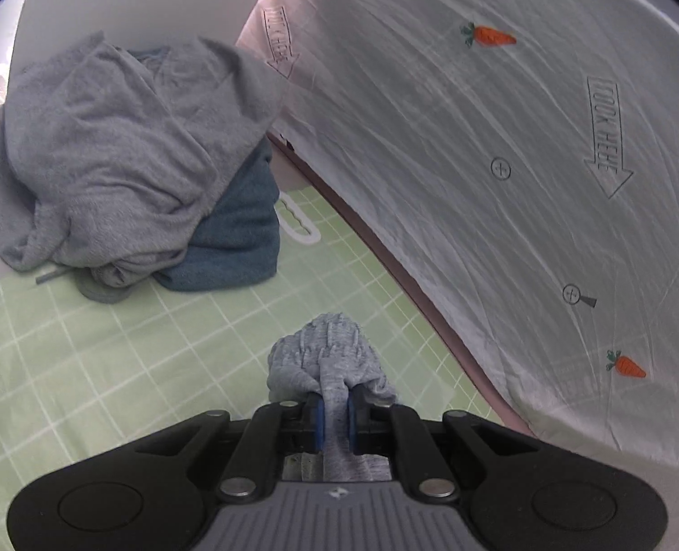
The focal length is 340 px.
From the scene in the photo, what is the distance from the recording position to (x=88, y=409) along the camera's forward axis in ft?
0.593

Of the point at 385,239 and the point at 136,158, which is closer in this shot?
the point at 136,158

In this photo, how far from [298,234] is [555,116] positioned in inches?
14.17

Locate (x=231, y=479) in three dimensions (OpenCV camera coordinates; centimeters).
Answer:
(-2.2, 4.1, 5.7)

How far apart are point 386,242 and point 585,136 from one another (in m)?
0.321

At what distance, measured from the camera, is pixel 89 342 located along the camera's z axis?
209 millimetres

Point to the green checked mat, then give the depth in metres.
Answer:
(112,356), 0.216 metres

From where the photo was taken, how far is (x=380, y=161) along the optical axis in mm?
480

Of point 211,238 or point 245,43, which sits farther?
point 245,43

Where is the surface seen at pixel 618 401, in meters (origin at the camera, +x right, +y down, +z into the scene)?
(0.412, 0.170, 0.341)

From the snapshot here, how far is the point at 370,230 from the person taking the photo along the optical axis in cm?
50.9

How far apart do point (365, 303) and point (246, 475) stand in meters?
0.373

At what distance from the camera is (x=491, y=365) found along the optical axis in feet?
1.500

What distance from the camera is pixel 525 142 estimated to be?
34.5cm

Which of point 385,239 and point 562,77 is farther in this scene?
point 385,239

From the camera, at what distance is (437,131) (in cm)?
41.2

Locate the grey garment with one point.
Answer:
[331,356]

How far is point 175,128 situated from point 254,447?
30.3 cm

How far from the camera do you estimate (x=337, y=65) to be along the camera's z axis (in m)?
0.447
